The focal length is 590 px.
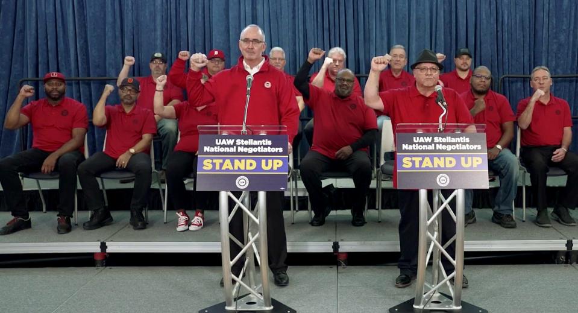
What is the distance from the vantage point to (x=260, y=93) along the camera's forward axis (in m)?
3.68

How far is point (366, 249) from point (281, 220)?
2.85 feet

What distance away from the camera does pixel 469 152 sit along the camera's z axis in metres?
3.01

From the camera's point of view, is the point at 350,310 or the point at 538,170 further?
the point at 538,170

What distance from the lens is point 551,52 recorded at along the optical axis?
242 inches

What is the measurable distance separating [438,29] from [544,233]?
104 inches

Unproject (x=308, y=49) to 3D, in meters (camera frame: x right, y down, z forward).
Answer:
(0.21, -1.14, 6.32)

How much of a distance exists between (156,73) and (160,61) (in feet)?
0.39

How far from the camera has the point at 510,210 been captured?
4625 millimetres

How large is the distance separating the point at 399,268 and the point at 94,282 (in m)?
2.04

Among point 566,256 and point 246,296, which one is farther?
point 566,256

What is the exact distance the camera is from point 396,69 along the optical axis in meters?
5.77

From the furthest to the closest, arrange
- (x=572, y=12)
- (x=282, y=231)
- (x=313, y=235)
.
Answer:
(x=572, y=12), (x=313, y=235), (x=282, y=231)

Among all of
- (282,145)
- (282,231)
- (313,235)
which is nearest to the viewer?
(282,145)

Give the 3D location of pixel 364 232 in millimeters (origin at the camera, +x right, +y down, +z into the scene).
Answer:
(575, 579, 4496)

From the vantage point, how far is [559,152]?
15.6ft

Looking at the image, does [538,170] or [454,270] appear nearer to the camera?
[454,270]

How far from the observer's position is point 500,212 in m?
4.64

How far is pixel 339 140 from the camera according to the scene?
190 inches

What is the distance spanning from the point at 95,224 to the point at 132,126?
0.89 meters

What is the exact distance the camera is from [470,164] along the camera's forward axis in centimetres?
301

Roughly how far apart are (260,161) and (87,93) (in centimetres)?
408

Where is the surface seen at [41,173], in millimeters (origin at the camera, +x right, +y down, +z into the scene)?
(-2073, 146, 4934)
